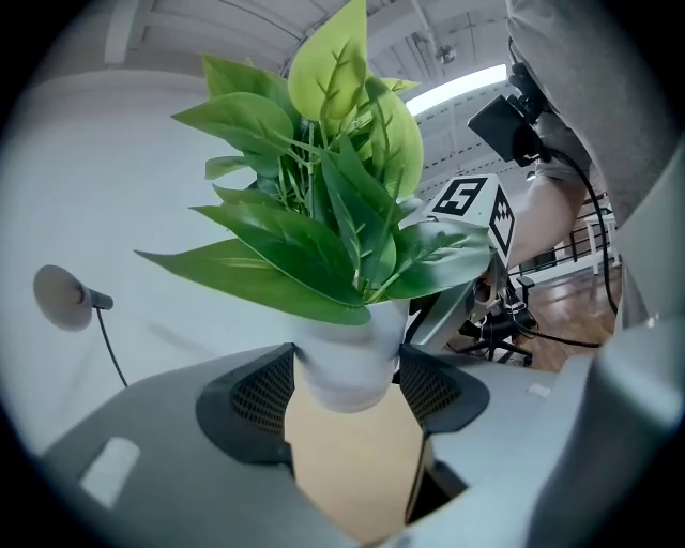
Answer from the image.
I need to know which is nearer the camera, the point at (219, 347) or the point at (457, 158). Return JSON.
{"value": "point at (219, 347)"}
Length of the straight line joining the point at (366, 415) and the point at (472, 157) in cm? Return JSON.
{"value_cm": 536.1}
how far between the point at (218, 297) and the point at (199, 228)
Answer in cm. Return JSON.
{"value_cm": 31.6}
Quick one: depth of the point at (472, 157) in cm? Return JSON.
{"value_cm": 299.9}
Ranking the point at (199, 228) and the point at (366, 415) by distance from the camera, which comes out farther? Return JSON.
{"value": "point at (199, 228)"}
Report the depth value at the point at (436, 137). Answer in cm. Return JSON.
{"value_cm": 238.9}
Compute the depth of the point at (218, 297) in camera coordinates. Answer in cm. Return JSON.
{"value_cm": 57.7}
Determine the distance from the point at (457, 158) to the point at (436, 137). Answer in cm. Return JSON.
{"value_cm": 135.7}
